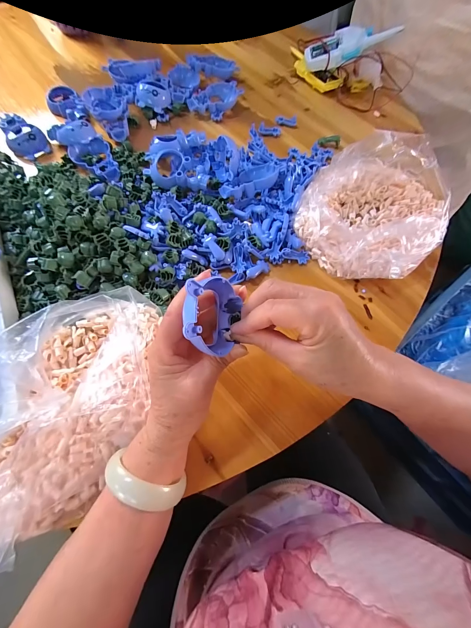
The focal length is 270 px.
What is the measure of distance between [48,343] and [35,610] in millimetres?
216

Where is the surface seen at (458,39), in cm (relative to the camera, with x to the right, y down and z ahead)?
(40.8, -50.2, 49.0)

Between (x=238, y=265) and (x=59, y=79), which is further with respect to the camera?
(x=59, y=79)

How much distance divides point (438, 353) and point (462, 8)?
0.758 meters

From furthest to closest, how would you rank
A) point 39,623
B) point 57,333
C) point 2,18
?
point 2,18, point 57,333, point 39,623

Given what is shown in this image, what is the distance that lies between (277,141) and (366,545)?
56.7cm

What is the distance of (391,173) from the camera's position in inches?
16.02

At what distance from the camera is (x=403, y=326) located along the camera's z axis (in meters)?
0.347

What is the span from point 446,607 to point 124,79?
29.92 inches

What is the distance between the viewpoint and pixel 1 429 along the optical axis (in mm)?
215

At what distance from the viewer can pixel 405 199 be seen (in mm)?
406

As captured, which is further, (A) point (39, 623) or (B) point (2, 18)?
(B) point (2, 18)

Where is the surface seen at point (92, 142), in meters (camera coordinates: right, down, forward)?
(-0.231, -0.276, 0.432)

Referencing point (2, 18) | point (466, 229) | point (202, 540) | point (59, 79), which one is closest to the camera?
point (202, 540)

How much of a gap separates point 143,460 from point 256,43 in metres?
0.877

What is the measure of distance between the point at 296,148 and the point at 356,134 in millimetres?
139

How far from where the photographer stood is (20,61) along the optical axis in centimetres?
56.3

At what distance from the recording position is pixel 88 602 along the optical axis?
0.191 meters

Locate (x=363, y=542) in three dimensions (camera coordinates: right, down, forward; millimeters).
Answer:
(107, 191, 224)

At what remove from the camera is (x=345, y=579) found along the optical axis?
197 millimetres

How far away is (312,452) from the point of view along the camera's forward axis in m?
0.499

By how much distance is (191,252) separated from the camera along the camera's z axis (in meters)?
0.354
